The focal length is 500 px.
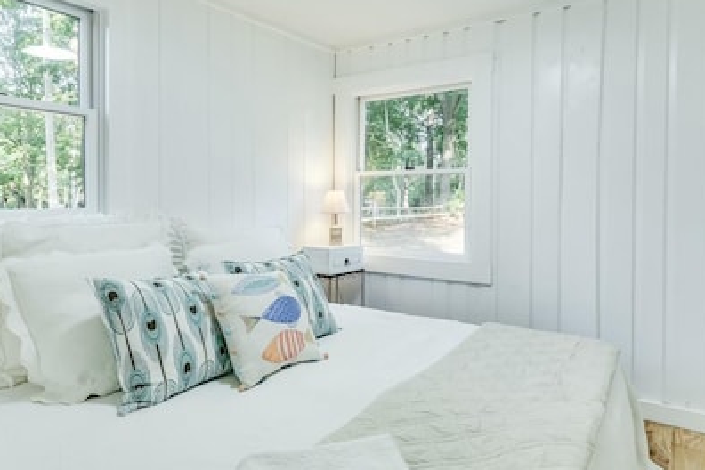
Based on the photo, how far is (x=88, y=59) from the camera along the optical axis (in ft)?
7.88

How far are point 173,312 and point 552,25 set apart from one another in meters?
2.55

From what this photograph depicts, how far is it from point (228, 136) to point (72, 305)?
1.55m

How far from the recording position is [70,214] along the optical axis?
7.55 ft

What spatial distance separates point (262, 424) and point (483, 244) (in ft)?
6.79

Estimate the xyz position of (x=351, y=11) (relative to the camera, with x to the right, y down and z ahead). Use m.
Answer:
(0.00, -1.39, 3.00)

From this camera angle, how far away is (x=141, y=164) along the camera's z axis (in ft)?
8.39

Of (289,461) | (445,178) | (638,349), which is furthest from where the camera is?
(445,178)

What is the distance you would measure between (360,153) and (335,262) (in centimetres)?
94

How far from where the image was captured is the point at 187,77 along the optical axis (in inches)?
108

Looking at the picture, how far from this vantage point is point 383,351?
6.99 ft

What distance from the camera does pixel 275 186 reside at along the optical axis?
3.36 m

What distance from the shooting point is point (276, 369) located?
1872 mm

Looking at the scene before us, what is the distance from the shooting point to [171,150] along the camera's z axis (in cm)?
269

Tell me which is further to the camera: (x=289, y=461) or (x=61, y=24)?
(x=61, y=24)

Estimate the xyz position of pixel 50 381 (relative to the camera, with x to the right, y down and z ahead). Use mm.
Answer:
(-956, 459, 1641)

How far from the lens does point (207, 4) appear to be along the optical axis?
281 centimetres

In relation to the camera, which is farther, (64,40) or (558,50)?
(558,50)

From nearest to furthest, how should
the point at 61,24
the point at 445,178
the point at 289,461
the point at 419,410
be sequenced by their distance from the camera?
1. the point at 289,461
2. the point at 419,410
3. the point at 61,24
4. the point at 445,178

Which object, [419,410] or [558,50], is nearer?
[419,410]

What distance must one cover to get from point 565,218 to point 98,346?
2.42 metres

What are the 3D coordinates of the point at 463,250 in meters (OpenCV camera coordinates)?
(0.75, 0.09, 3.36)

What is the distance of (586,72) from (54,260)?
2.75 m
